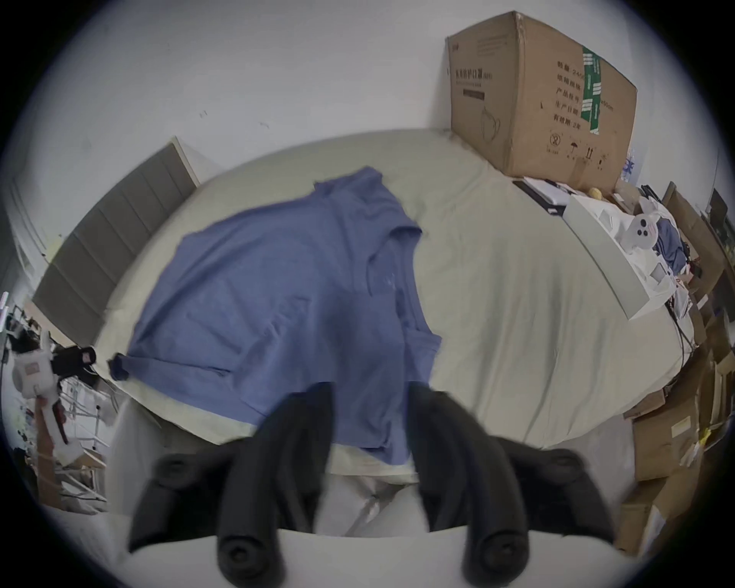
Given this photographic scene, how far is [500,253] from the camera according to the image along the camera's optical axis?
0.304 meters

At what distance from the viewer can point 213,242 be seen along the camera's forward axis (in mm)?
447

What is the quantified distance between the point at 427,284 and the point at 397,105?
1.001m

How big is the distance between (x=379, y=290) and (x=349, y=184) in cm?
33.8

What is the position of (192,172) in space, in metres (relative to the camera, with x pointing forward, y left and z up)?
(0.930, 1.094, 0.768)

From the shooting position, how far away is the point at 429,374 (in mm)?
219

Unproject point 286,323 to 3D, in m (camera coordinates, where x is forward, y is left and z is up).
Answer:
(0.279, 0.109, -0.039)

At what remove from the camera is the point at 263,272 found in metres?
0.350

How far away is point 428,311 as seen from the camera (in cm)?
26.5

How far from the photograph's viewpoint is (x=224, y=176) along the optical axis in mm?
888

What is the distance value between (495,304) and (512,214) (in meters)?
0.240

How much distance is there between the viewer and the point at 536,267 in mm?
279

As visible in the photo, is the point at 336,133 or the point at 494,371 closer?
the point at 494,371

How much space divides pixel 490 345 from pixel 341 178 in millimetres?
510

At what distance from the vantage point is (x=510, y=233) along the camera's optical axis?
329mm

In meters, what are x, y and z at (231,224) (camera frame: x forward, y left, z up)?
(0.487, 0.359, 0.186)

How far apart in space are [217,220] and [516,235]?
29.79 inches

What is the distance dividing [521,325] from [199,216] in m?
0.944

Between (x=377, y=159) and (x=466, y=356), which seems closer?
(x=466, y=356)

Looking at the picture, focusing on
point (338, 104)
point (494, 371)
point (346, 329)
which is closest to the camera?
point (494, 371)

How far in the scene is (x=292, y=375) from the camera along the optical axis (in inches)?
9.41

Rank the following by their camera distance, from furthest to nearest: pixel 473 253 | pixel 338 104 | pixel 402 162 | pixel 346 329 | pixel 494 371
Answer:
pixel 338 104, pixel 402 162, pixel 473 253, pixel 346 329, pixel 494 371
